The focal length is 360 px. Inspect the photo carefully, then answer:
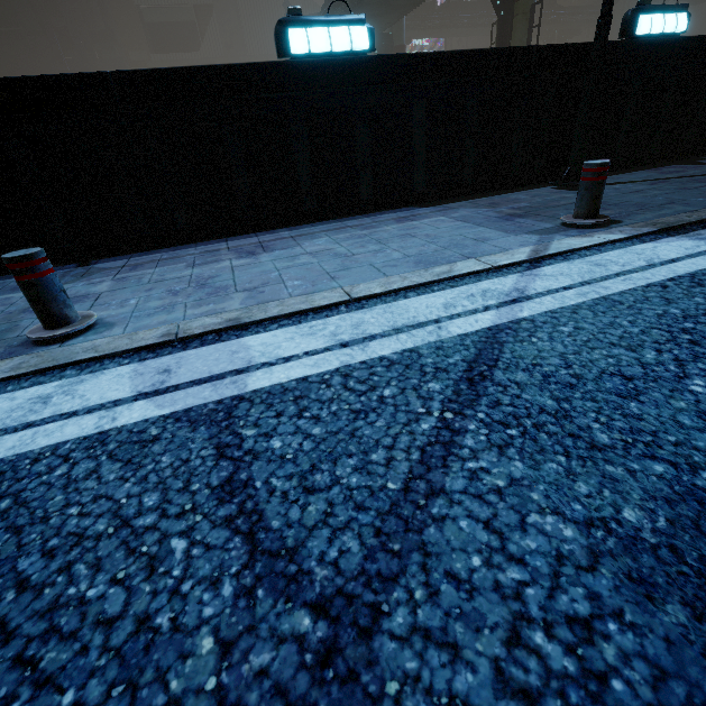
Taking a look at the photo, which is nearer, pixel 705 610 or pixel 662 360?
pixel 705 610

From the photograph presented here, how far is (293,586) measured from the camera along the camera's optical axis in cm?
98

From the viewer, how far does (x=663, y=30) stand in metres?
6.10

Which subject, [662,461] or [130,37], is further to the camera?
[130,37]

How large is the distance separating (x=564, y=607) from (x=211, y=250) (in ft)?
15.7

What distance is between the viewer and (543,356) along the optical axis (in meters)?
1.82

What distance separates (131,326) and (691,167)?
30.0ft

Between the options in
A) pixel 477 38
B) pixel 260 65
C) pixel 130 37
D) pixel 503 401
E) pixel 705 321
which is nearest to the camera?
pixel 503 401

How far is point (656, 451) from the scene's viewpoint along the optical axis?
4.11ft

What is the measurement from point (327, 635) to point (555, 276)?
2737mm

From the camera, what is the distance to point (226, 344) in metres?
2.35

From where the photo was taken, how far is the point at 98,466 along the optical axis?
1.45 m

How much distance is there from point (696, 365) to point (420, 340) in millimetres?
1257

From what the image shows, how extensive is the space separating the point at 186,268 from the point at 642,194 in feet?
19.6

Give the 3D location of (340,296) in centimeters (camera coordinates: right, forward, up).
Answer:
(-10, 273, 43)

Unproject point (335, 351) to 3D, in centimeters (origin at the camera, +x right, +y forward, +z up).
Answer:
(-11, 207, 1)

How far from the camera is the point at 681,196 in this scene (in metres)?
4.57

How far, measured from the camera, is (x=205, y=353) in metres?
2.24

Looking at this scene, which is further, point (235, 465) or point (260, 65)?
point (260, 65)

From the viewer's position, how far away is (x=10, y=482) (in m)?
1.42

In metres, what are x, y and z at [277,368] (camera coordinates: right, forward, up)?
(-0.41, 1.97, -0.09)

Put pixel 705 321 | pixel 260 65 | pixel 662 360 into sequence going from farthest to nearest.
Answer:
pixel 260 65, pixel 705 321, pixel 662 360

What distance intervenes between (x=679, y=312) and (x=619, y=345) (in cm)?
59
